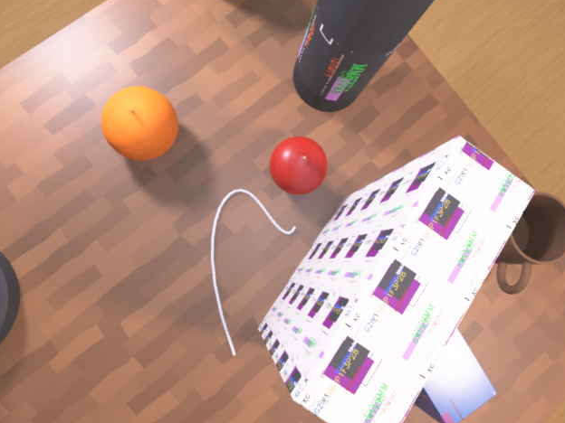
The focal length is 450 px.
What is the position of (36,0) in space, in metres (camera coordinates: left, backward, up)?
(0.705, -1.295, 0.607)

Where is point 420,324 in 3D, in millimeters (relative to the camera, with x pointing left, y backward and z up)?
(-79, -255, -65)

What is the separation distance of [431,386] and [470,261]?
0.796 ft

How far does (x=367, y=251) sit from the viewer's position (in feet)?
0.97

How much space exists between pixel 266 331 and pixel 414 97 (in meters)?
0.35

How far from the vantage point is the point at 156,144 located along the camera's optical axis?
1.530ft

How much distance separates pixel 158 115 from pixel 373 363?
1.085 feet

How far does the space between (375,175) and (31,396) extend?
0.46 m

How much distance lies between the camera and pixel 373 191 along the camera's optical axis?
0.40 metres

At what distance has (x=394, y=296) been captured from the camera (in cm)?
25.5

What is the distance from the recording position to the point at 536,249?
21.21 inches

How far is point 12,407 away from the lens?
0.47 metres

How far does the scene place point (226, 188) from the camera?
0.53 metres

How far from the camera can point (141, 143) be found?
45.9 cm

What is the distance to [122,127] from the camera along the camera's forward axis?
1.480ft

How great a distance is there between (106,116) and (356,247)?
293 mm

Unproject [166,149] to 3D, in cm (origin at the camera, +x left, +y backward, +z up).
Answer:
(12.6, -48.6, 6.7)
